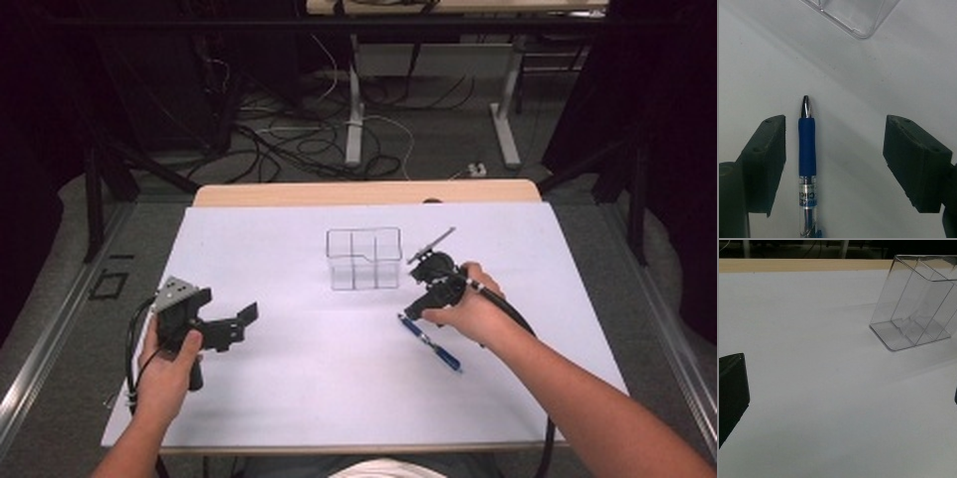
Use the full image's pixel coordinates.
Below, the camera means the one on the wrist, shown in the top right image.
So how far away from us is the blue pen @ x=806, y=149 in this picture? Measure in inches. 5.6 inches.
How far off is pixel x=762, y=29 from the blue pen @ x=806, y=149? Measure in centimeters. 10.0 centimeters.
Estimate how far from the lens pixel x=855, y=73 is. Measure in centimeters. 15.9 centimeters.
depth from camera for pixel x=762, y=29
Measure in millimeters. 162 millimeters.
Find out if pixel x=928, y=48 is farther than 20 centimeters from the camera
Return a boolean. False
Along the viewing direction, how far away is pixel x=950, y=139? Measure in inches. 6.1 inches.
